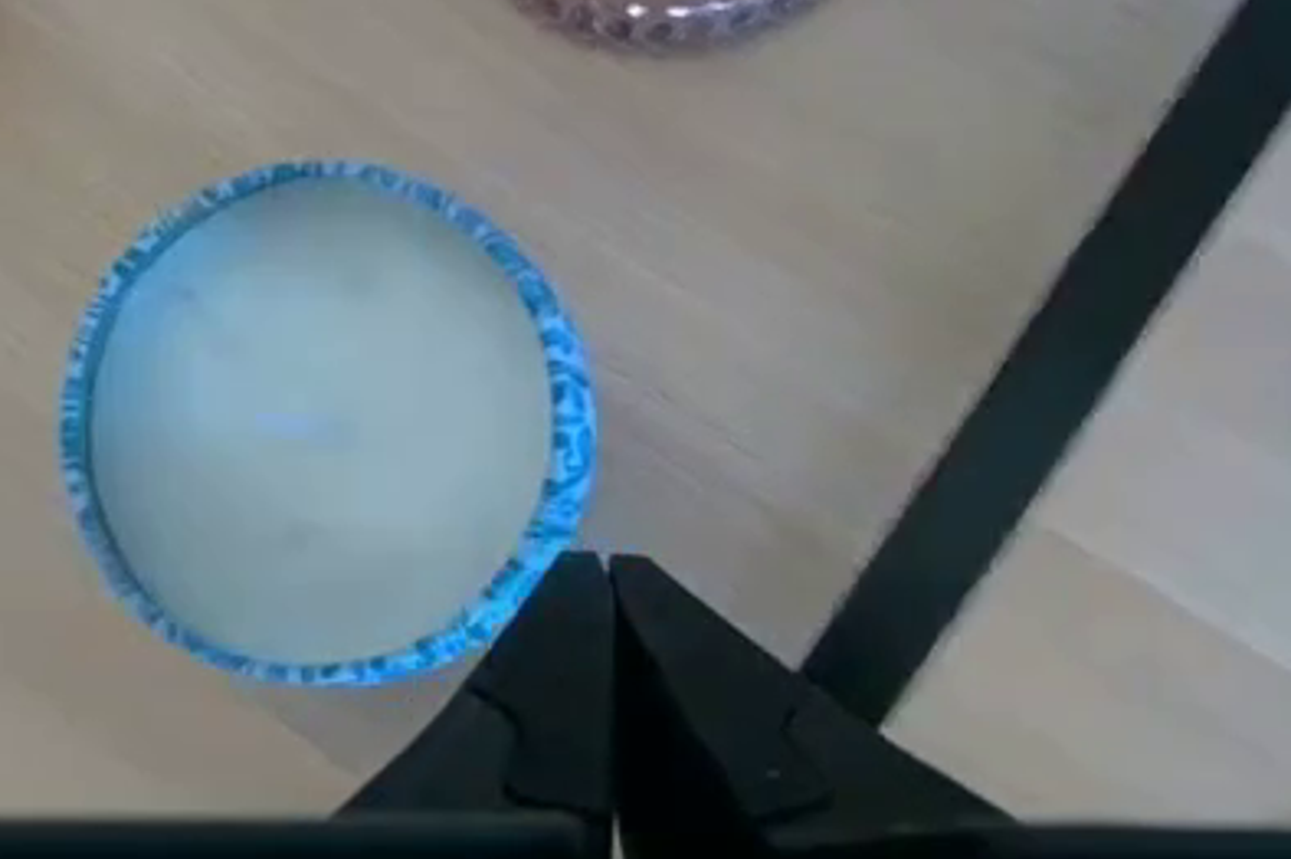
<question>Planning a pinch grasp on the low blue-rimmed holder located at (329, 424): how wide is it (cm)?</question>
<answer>6.1 centimetres</answer>
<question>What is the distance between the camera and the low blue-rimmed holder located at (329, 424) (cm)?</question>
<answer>12.8 centimetres</answer>
